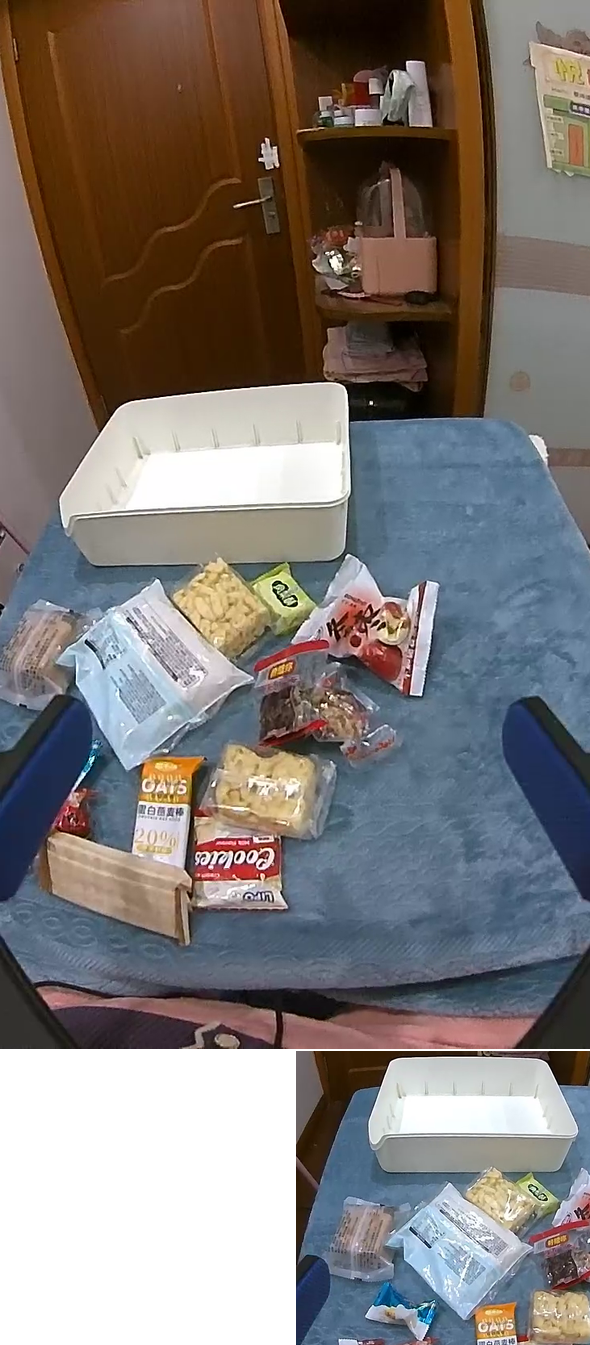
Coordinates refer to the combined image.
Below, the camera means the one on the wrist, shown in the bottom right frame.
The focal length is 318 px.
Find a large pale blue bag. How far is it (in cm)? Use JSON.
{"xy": [461, 1243], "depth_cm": 37.7}
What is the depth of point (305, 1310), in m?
0.086
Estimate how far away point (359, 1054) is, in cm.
164.8
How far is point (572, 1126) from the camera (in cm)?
45.7
